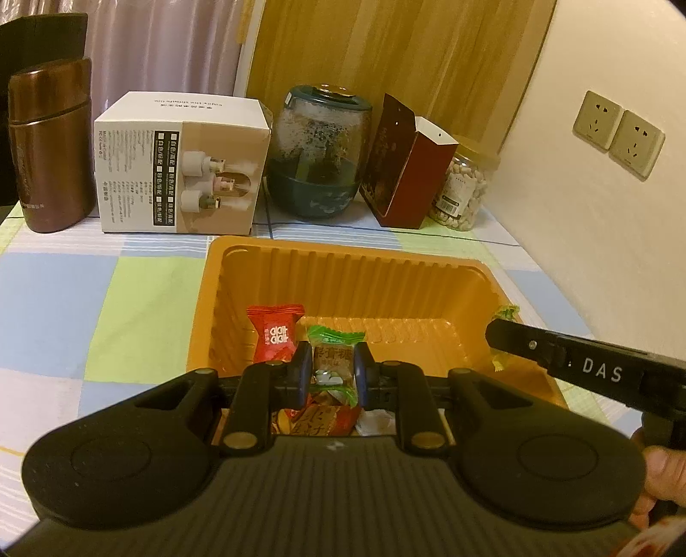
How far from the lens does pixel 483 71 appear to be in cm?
44.6

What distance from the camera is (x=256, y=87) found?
1.264 ft

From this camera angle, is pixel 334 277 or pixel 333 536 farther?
pixel 334 277

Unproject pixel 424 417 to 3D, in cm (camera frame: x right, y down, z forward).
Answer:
(2.1, 3.5, 6.9)

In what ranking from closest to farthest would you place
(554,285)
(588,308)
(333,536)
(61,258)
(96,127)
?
(333,536), (96,127), (61,258), (588,308), (554,285)

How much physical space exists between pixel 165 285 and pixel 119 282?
4.8cm

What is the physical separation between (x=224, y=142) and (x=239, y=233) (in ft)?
0.364

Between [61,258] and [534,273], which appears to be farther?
[534,273]

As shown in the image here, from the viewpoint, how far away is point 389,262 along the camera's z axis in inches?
11.24

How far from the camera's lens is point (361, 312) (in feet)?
1.002

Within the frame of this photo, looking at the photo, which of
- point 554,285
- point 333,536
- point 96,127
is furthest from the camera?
point 554,285

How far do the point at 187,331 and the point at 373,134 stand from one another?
39.4 cm

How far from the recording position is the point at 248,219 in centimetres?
34.7

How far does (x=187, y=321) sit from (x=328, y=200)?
223 millimetres

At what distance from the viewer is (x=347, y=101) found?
339 millimetres

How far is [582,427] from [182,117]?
349mm

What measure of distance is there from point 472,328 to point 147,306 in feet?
1.021

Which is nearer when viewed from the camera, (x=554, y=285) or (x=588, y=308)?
(x=588, y=308)

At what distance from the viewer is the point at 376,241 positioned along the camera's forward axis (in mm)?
421

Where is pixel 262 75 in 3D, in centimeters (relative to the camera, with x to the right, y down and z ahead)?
(-10.0, -27.1, 37.7)

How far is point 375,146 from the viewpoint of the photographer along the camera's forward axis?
0.460 m

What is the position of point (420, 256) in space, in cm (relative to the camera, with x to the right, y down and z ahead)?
(8.1, -1.5, 29.8)

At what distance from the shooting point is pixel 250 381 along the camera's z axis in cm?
8.8
